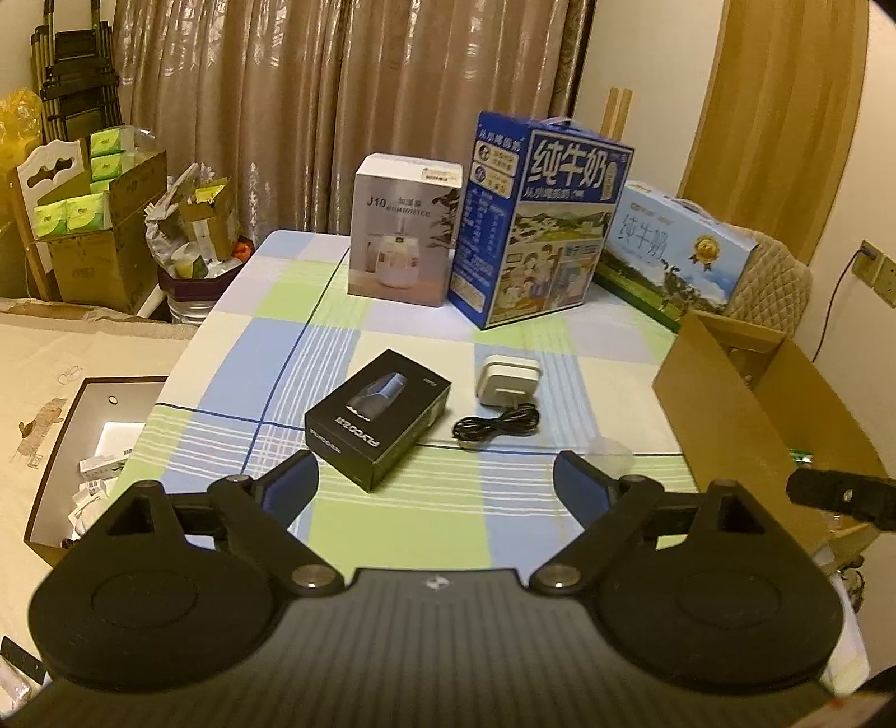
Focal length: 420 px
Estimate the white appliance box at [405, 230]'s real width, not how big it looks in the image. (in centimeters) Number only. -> 13.6
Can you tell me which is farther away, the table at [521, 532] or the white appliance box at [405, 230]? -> white appliance box
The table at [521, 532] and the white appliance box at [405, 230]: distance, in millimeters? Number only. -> 386
